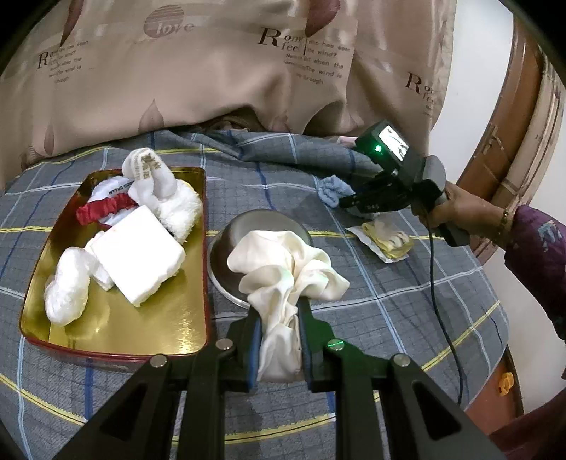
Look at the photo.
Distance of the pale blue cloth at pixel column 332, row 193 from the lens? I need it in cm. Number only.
35.0

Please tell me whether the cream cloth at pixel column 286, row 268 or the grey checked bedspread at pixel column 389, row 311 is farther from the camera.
grey checked bedspread

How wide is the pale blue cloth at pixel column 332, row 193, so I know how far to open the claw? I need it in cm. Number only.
5.1

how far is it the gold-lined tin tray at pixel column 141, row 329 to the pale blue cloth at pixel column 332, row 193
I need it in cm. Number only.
33.1

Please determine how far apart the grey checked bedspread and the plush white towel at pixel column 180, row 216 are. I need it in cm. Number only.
26.3

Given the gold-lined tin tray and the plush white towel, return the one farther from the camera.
plush white towel

